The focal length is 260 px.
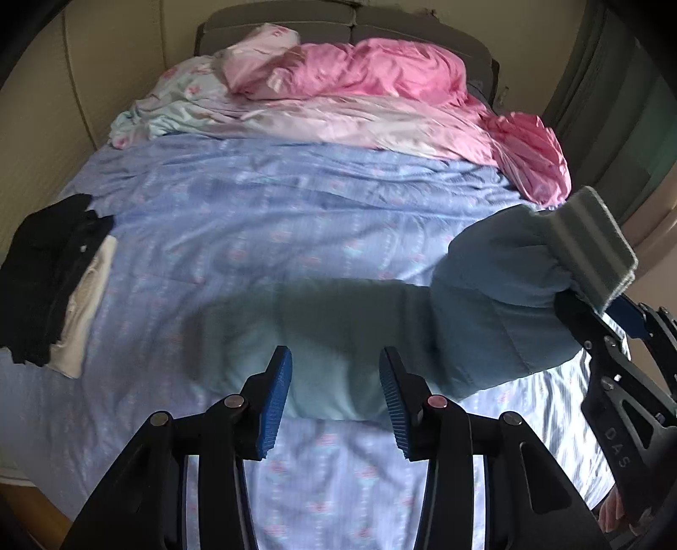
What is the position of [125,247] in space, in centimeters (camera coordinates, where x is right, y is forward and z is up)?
(-35.1, 32.6, 6.6)

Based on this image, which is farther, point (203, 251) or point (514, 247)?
point (203, 251)

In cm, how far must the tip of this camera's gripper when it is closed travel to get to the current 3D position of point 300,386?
13.1

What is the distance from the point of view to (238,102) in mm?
514

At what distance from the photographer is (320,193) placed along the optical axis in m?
0.390

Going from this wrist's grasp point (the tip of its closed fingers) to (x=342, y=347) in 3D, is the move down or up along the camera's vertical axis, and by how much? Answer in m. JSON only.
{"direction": "down", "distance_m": 0.025}

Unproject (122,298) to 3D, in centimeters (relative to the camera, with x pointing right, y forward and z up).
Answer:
(-31.8, 29.1, -1.7)

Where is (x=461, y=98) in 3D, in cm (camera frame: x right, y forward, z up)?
(43.8, 64.0, 65.1)

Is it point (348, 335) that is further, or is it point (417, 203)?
point (417, 203)

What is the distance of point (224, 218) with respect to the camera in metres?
0.374

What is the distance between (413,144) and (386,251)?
0.281 m

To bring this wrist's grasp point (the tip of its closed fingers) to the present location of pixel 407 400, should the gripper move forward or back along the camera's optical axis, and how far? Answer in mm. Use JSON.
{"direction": "back", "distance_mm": 51}

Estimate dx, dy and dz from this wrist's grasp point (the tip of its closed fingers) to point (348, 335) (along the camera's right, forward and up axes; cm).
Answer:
(1.4, 12.6, -1.4)

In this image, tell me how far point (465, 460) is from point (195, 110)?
2.537 feet

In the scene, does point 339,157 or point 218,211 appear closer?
point 218,211

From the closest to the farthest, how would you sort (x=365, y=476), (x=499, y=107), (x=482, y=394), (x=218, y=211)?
(x=365, y=476) → (x=482, y=394) → (x=218, y=211) → (x=499, y=107)

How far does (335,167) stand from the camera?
16.42 inches

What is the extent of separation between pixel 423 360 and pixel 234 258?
267mm

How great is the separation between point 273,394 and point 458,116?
715mm

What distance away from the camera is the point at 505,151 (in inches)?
19.69

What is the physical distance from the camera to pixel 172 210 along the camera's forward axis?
1.189ft

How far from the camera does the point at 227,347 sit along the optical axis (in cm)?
24.2

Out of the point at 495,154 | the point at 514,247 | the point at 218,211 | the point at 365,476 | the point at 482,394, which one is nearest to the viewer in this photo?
the point at 514,247

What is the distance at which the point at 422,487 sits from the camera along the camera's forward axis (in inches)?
9.13

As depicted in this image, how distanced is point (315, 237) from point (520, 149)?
0.598m

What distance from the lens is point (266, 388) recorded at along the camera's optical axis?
0.087 metres

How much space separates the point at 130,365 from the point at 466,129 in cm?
80.3
